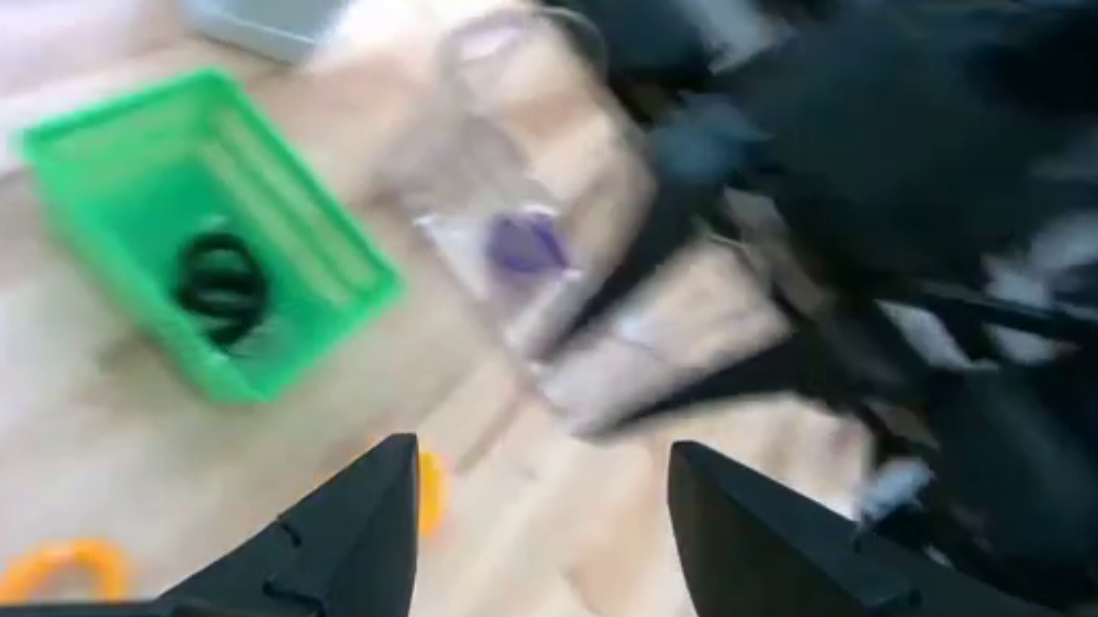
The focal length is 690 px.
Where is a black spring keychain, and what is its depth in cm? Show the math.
Location: (221, 291)
Edges: (188, 247), (257, 326)
Size in pixels = √((257 - 188)² + (326 - 247)²) = 105 px
Physical size ≈ 6.0 cm
Distance from the camera = focal length × physical size / size in pixels = 690 × 6.0 / 105 = 39.4 cm
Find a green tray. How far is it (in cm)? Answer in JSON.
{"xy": [169, 167], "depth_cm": 38.7}
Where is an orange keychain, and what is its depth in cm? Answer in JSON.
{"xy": [80, 554], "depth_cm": 30.7}
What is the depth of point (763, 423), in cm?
63.3
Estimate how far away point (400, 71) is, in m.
0.534
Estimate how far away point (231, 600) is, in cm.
5.9
